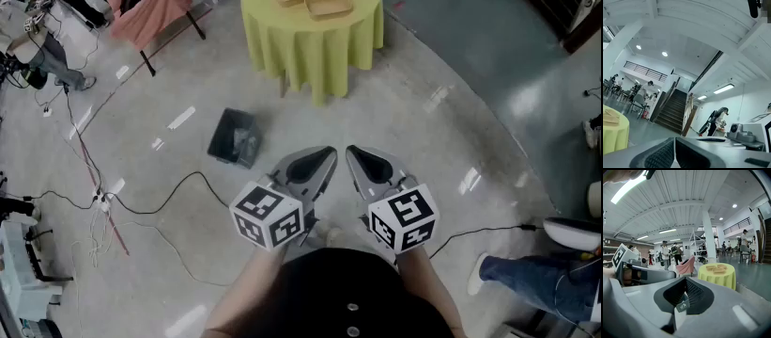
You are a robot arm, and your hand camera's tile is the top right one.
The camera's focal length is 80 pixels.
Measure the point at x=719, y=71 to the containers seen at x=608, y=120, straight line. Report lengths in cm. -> 285 cm
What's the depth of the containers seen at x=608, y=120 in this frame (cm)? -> 40 cm
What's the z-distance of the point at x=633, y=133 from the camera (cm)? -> 117 cm
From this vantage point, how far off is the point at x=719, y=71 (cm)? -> 257 cm
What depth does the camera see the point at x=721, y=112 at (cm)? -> 218 cm
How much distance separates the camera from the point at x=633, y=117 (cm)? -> 209 cm
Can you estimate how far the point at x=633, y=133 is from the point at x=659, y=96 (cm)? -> 174 cm
